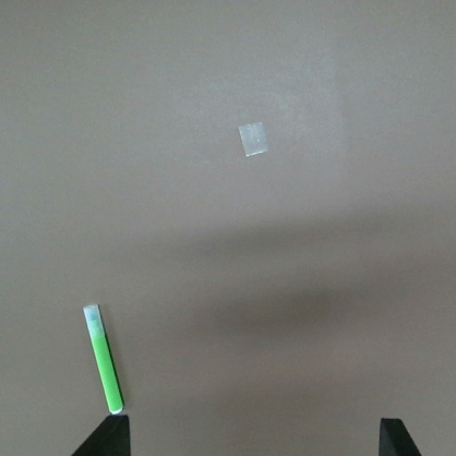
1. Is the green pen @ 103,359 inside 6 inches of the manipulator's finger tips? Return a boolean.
False
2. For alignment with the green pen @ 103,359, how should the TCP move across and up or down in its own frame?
Left: 7.7 inches, down: 2.8 inches
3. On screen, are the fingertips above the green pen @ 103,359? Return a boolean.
False
